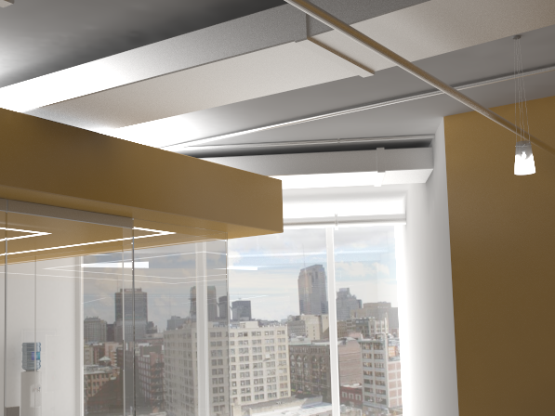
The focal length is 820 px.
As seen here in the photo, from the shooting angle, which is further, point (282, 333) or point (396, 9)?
point (282, 333)

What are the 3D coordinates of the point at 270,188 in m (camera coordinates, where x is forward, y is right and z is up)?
(10.66, -0.10, 0.24)

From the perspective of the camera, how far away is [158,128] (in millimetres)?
10122

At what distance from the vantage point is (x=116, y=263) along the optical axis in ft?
29.2

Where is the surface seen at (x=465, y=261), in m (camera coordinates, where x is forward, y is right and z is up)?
(9.66, 2.18, -0.63)

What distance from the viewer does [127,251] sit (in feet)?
29.8

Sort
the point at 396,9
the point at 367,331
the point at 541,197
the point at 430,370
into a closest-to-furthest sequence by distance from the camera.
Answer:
the point at 396,9
the point at 541,197
the point at 430,370
the point at 367,331

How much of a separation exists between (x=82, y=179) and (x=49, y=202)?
17.1 inches

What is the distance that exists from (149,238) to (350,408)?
9.43m

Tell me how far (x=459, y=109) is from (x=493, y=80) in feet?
3.86

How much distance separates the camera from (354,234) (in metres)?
18.0

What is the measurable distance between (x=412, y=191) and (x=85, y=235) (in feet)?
22.8

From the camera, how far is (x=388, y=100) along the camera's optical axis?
30.2 ft

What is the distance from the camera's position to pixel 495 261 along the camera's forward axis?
31.0ft

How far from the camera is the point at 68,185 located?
7.79m

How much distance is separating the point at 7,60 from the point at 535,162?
18.7 ft

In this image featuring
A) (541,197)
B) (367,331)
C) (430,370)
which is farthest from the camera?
(367,331)

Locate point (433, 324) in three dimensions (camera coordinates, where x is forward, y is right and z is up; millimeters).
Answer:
(11603, 2193, -1643)

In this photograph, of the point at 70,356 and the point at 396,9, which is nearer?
the point at 396,9

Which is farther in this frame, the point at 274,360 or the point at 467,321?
the point at 274,360

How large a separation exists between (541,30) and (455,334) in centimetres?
379

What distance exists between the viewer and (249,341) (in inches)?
700

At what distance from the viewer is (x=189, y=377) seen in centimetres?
966
